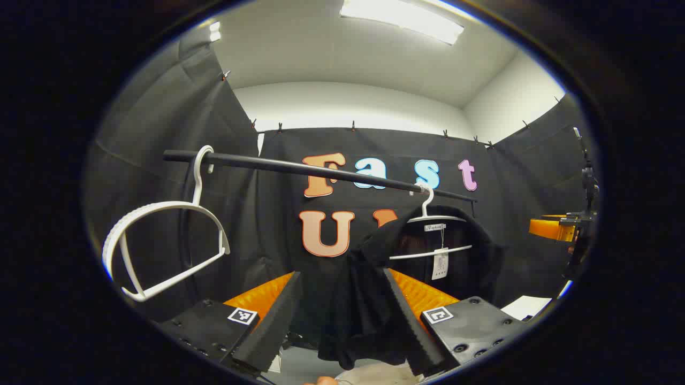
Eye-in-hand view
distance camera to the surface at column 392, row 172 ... 1201 mm.
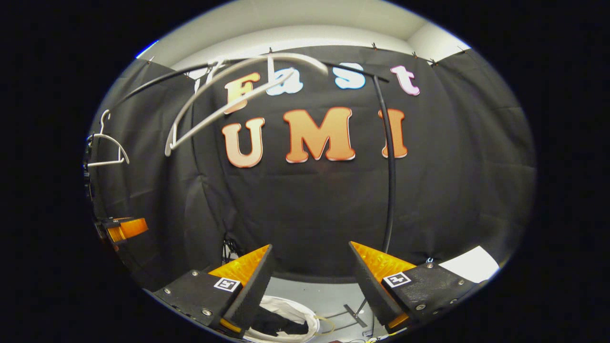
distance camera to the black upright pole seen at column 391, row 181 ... 339 mm.
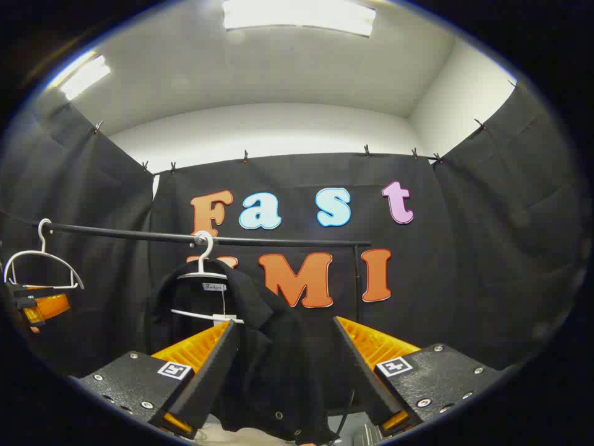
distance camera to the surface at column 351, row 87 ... 2272 mm.
